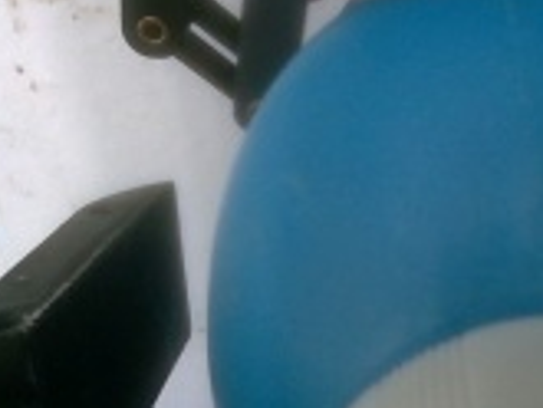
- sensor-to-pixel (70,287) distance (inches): 3.3
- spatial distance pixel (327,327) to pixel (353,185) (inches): 0.5
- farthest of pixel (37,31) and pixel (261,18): pixel (37,31)
